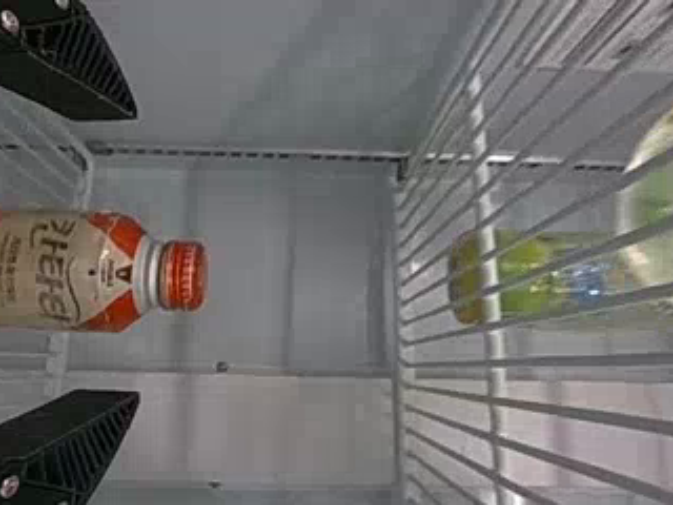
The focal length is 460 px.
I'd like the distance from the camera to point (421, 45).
Approximately 0.269 m.
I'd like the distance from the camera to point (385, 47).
Approximately 0.270 m.
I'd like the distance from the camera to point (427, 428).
Approximately 0.368 m.
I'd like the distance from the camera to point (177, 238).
Approximately 0.405 m.
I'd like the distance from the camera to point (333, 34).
Approximately 0.259 m.
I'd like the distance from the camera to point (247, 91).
Approximately 0.309 m.
